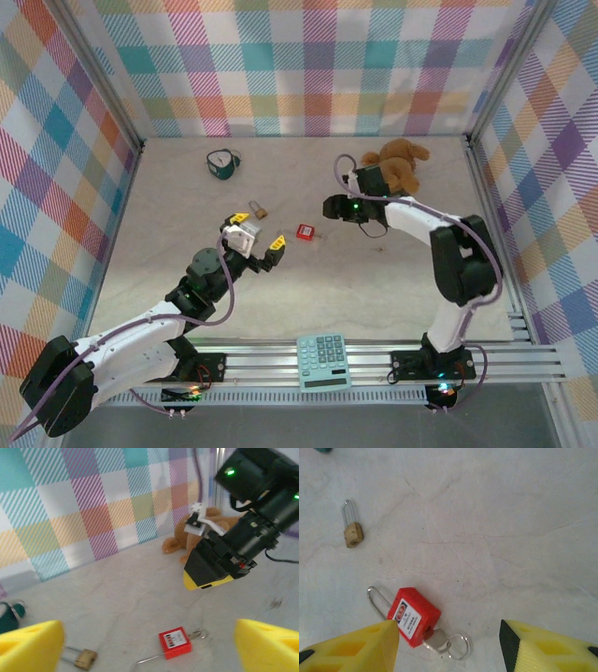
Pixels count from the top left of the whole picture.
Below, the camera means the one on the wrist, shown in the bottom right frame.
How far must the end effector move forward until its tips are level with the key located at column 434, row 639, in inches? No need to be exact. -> Something like 2 in.
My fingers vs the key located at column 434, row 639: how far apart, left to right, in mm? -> From here, 12 mm left.
